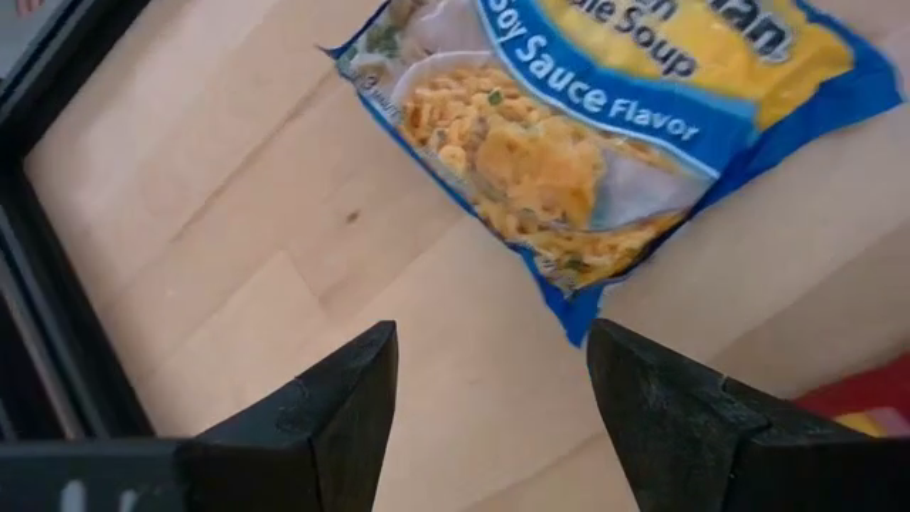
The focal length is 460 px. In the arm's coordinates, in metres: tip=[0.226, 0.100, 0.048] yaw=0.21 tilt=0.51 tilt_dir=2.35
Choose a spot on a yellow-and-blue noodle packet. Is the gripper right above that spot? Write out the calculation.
Yellow-and-blue noodle packet: at (589, 113)
Where the gripper would land: (535, 325)
Gap right in the image ≈ 0.021 m
Gap up in the image ≈ 0.063 m
Image right, in the arm's axes = (cos(yaw), sin(yaw)) = (cos(0.21), sin(0.21)) = (0.978, 0.208)
Image up, in the arm's axes = (-sin(yaw), cos(yaw)) = (-0.208, 0.978)
Move = gap right × image right + gap up × image up = 0.021 × (0.978, 0.208) + 0.063 × (-0.208, 0.978) = (0.007, 0.066) m
New position = tip + move = (0.226, 0.100) + (0.007, 0.066) = (0.233, 0.166) m
Distance to move = √(0.007² + 0.066²) = 0.066 m
Lined up (within 0.02 m)? 0.066 ≥ 0.02, so no
